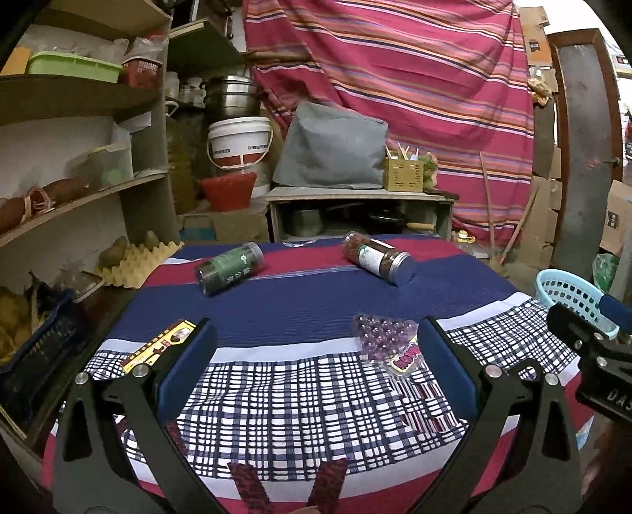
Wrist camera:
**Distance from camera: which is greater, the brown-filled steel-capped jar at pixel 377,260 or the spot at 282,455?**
brown-filled steel-capped jar at pixel 377,260

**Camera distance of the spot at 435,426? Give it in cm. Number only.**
16.3

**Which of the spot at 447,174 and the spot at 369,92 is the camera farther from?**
spot at 447,174

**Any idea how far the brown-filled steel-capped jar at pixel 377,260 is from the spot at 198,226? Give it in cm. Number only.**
66.4

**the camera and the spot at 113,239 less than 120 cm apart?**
Yes

